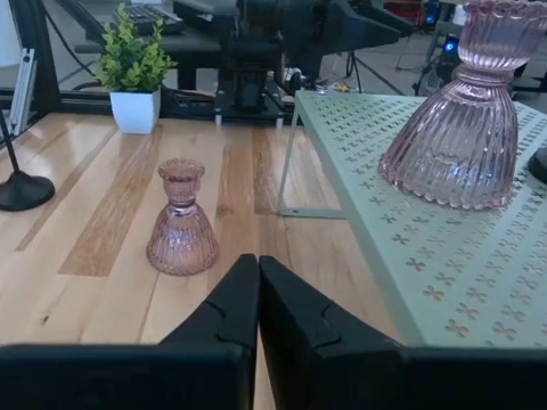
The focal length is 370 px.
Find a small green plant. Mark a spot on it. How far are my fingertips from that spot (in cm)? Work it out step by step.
Where the fingertips would meet: pixel (258, 271), depth ≈ 10.9 cm
Small green plant: pixel (135, 63), depth ≈ 52.5 cm
Forward = object depth - fingertip depth = 52.5 - 10.9 = 41.6 cm
Right of the fingertips ≈ -13.5 cm
Down from the fingertips ≈ -22.3 cm
Straight-line distance = √(forward² + right² + down²) = √(41.6² + (-13.5)² + (-22.3)²) = 49.1 cm
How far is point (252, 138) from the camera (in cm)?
59.7
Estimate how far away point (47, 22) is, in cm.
60.4
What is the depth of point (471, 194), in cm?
18.5
